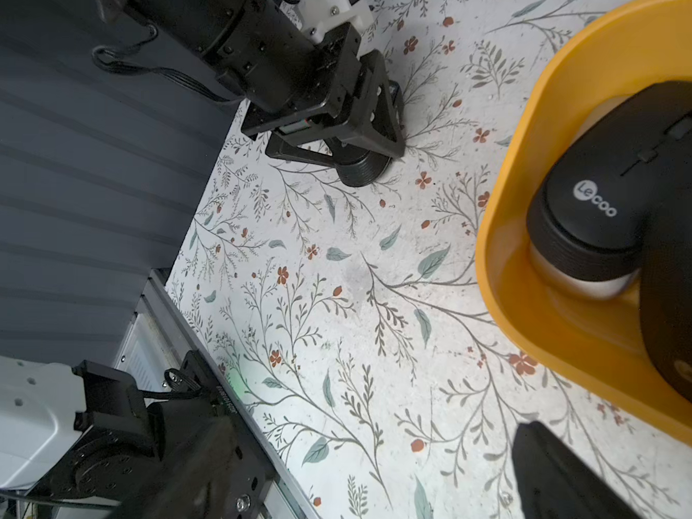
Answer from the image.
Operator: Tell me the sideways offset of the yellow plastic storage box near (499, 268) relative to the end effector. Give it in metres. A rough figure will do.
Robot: 0.06 metres to the right.
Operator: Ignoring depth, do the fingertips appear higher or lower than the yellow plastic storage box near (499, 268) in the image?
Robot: Lower.
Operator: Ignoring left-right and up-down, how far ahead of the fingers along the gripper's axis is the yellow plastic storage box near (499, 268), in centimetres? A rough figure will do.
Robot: 10 centimetres.
